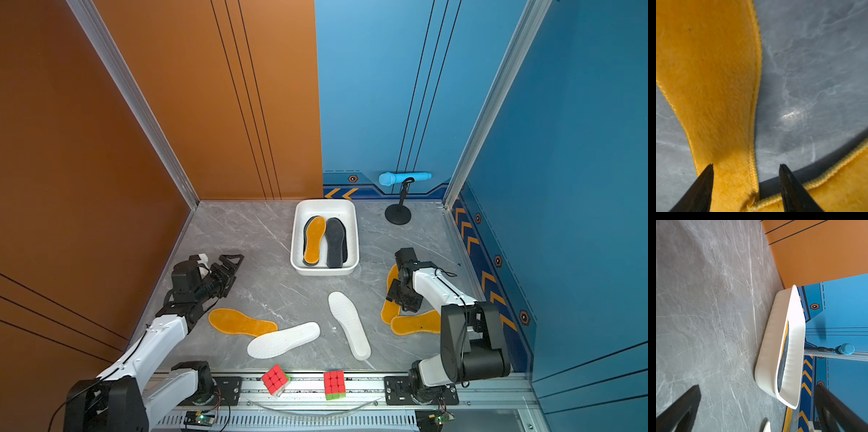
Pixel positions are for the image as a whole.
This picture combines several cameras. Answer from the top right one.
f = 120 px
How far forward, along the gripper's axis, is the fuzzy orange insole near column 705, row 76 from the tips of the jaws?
approximately 2.6 cm

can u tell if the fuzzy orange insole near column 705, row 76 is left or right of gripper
left

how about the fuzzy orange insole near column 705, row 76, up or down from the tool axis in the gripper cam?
up

